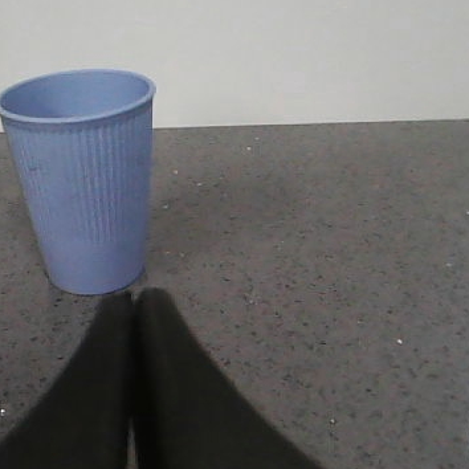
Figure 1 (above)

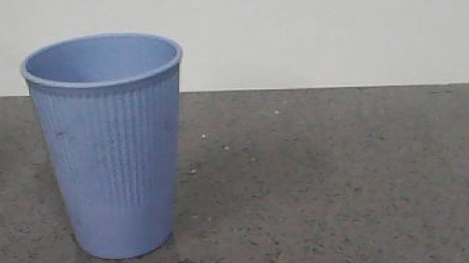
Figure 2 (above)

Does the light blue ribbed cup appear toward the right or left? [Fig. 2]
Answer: left
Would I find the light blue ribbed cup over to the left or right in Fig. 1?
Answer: left
